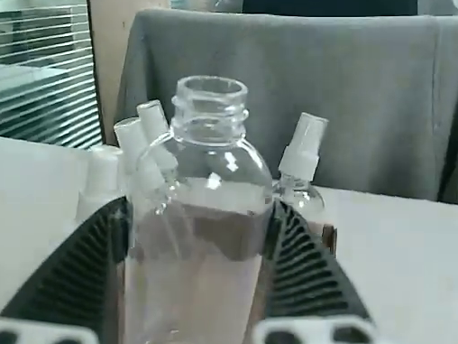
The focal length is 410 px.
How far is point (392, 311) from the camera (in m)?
0.30
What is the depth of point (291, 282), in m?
0.09
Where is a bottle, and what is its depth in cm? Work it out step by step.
Position in the image: (199, 223)
Edges: (133, 216), (266, 227)
Size in the image = sqrt((266 - 133)^2 + (227 - 216)^2) = 133 px
Actual size: about 4.0 cm
Distance from the camera = focal length * actual size / size in the image = 410 * 4.0 / 133 = 12.3 cm
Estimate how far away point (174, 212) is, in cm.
11.4
